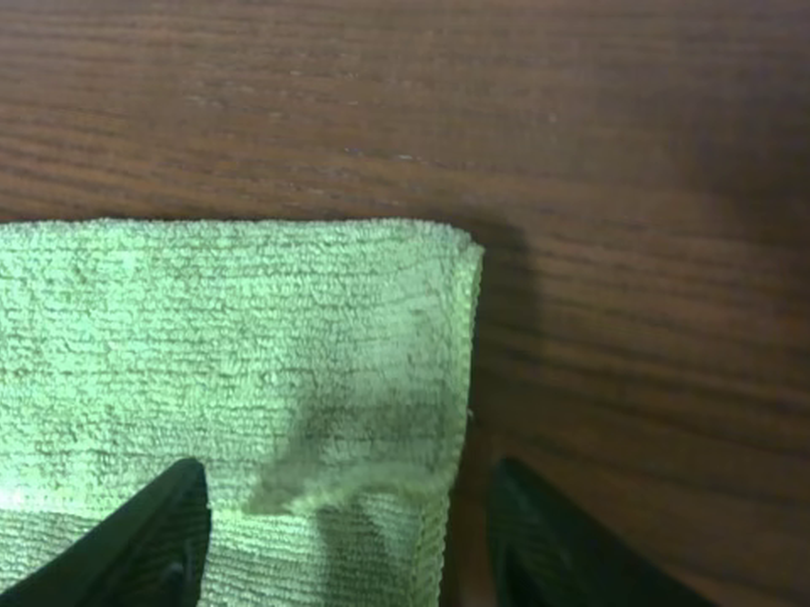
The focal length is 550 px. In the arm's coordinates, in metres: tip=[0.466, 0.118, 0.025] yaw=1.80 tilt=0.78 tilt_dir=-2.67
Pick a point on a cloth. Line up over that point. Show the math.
Cloth: at (43, 356)
Spot straight below the gripper: (353, 499)
Gap right in the image ~ -0.076 m
Gap up in the image ~ 0.032 m
Image right, in the arm's axes = (cos(yaw), sin(yaw)) = (cos(1.80), sin(1.80)) = (-0.227, 0.974)
Image up, in the arm's axes = (-sin(yaw), cos(yaw)) = (-0.974, -0.227)
Move = gap right * image right + gap up * image up = -0.076 * (-0.227, 0.974) + 0.032 * (-0.974, -0.227) = (-0.014, -0.081) m
New position = tip + move = (0.466, 0.118) + (-0.014, -0.081) = (0.452, 0.037) m
Distance to move = sqrt((-0.014)**2 + (-0.081)**2) = 0.082 m
Lined up before moving (within 0.02 m)? 0.082 >= 0.02, so no
